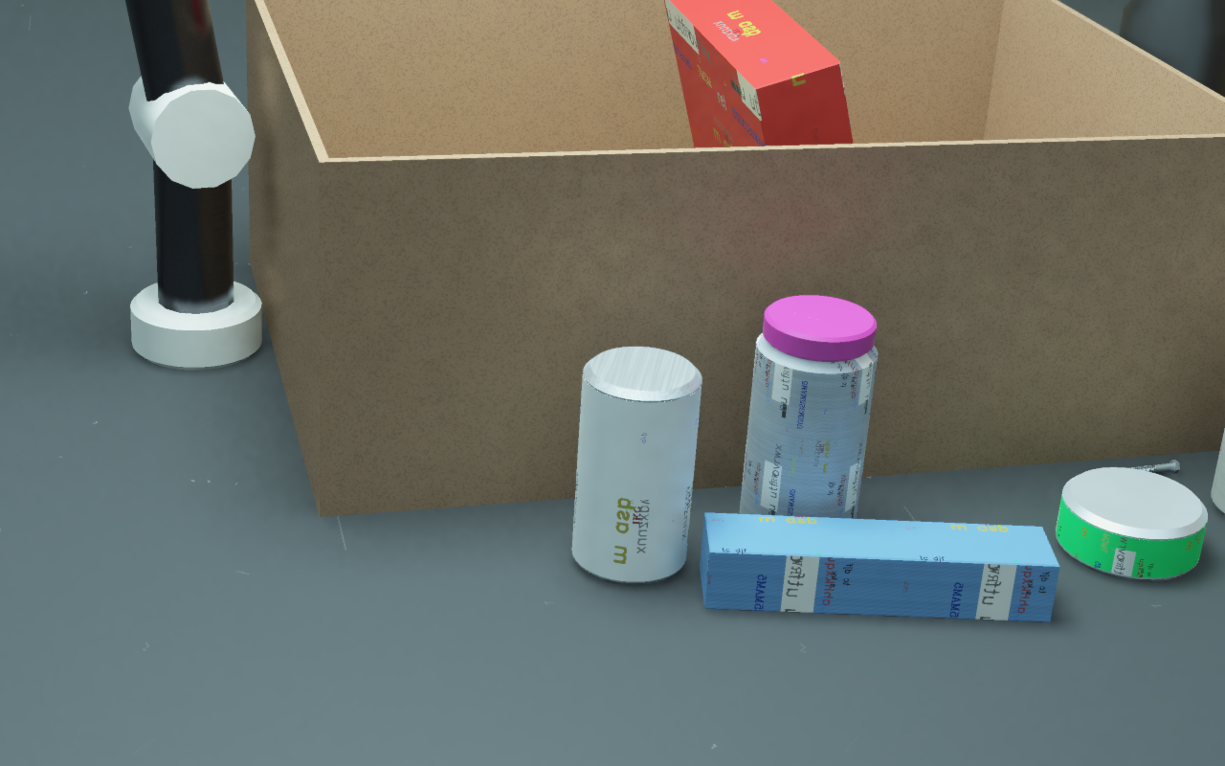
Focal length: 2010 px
[request] Of the bolt at (x=1169, y=466) and the can at (x=635, y=464), is the latter farther from the camera?
[reply] No
[request] Looking at this photo, what's the depth of the box at (x=877, y=568) (m)?
[reply] 1.11 m
[request] Note to self: check how much farther the point at (x=705, y=479) is from the camera than the point at (x=17, y=664). Report lengths in m.
[reply] 0.22 m
